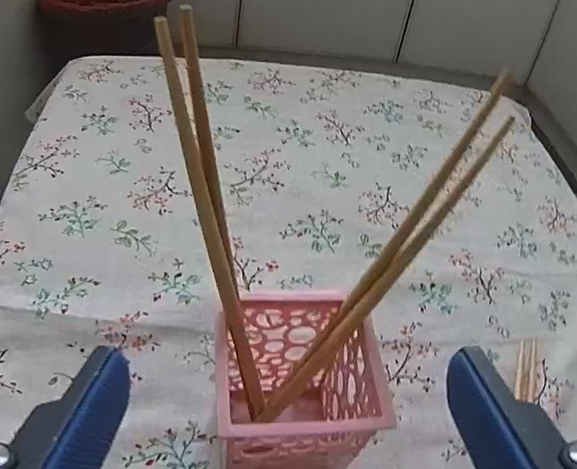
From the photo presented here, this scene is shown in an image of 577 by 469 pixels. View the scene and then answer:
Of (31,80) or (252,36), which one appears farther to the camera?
(252,36)

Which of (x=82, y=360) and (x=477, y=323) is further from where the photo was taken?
(x=477, y=323)

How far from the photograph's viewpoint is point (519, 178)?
51.0 centimetres

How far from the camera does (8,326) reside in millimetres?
302

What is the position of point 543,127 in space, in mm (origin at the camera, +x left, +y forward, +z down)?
(-684, 1190, -283)

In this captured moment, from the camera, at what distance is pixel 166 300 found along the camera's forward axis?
341 millimetres

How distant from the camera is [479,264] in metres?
0.415

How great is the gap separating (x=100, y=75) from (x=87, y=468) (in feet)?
1.709

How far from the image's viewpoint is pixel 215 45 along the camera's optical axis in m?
1.100

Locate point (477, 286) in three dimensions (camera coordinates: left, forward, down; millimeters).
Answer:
(-158, 397, 44)

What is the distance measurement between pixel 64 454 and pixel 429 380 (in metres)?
0.297

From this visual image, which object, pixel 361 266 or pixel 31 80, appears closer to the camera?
pixel 361 266

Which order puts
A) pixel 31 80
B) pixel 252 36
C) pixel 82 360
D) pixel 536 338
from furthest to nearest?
pixel 252 36 > pixel 31 80 > pixel 536 338 > pixel 82 360

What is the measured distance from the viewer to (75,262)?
35.2cm

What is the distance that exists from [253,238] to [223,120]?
159mm

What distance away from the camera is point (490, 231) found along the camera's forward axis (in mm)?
445

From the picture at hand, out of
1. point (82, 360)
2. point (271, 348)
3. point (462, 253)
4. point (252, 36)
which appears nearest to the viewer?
point (271, 348)

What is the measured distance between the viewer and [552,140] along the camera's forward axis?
1.162 meters

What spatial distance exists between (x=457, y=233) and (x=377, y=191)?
8.4cm

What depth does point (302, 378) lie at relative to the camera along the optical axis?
0.248 metres

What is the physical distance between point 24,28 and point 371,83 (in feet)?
2.030

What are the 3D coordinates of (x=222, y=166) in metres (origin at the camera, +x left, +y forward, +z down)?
(0.059, 0.447, -0.062)

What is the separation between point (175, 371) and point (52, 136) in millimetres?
273
